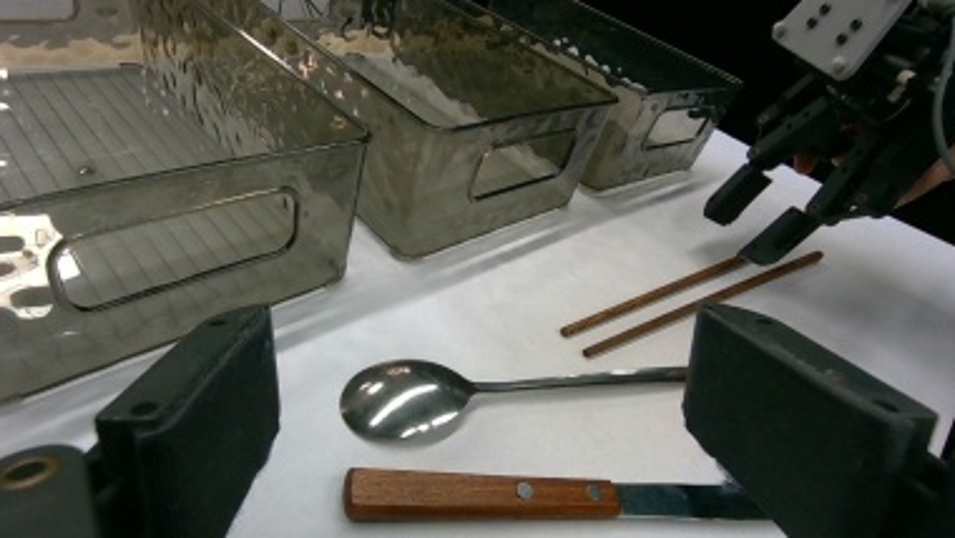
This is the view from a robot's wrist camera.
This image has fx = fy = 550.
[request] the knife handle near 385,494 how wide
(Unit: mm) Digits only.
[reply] 13
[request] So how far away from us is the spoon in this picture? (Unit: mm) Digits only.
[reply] 219
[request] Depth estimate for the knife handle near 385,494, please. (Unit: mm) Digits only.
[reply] 178
